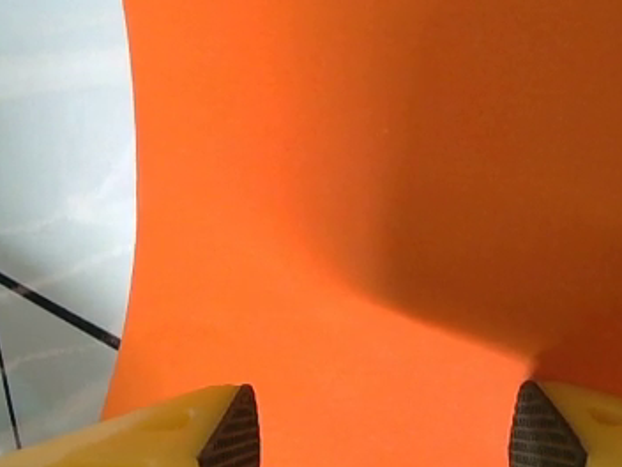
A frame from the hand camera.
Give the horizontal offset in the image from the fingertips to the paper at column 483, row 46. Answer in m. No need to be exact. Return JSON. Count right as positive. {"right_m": 0.01}
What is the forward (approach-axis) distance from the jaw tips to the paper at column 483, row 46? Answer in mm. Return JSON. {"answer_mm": 13}
